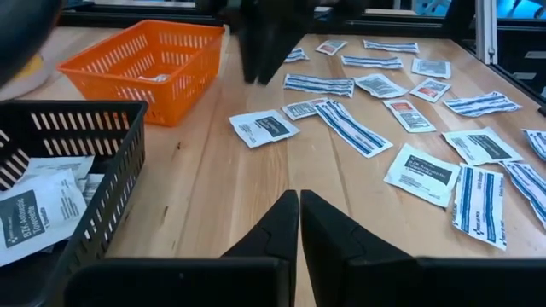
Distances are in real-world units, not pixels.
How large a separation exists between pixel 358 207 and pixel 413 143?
0.110 m

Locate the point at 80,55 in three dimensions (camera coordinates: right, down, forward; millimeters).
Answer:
(-193, -100, 271)

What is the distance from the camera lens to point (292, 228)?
0.237ft

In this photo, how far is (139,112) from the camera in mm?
204

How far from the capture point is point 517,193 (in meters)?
0.230

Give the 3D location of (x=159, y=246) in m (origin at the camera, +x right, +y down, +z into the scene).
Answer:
(-0.078, 0.061, 0.184)

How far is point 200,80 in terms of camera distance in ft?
1.047

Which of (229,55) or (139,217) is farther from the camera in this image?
(229,55)

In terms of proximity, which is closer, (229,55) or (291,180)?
(291,180)

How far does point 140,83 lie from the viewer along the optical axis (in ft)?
0.807

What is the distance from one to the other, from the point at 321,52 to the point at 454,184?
0.959 ft

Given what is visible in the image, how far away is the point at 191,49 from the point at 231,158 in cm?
20.0

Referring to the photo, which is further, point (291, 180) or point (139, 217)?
point (291, 180)

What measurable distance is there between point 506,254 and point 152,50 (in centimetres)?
42.7

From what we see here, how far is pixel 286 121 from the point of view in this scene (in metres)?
0.294

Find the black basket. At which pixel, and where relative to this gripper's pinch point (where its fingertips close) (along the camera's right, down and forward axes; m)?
[51,171], offset (-0.185, -0.007, 0.104)

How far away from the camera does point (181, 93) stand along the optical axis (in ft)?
0.914

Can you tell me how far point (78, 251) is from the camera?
13.4cm
